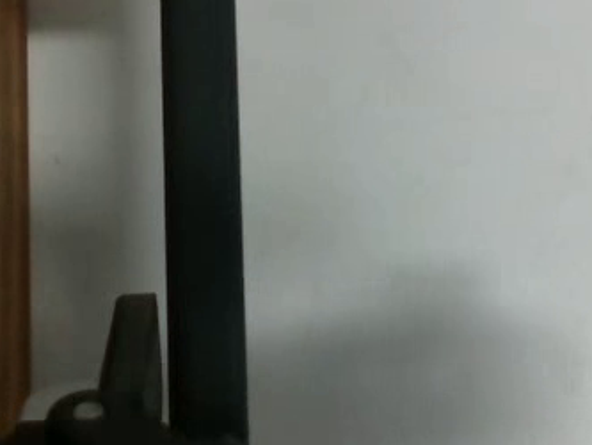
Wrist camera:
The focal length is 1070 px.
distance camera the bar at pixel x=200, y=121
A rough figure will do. 20 centimetres
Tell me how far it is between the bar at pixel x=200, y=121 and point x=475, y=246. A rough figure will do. 9 centimetres
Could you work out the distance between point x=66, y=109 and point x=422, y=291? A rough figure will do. 10 centimetres
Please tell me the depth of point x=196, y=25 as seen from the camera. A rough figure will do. 20 centimetres
